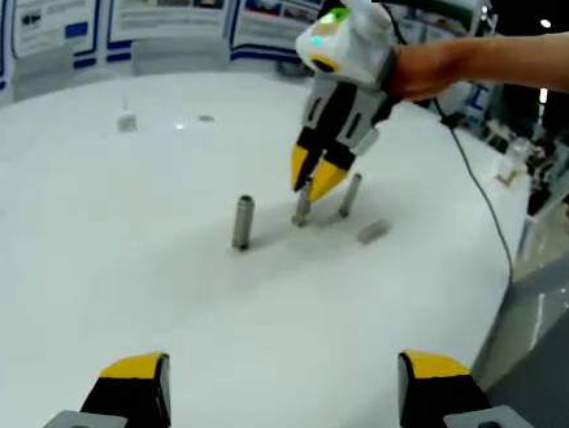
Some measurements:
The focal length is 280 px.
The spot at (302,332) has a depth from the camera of eight inches.
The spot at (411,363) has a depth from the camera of four inches.
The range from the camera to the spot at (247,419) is six inches.
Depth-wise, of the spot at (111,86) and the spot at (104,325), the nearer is the spot at (104,325).
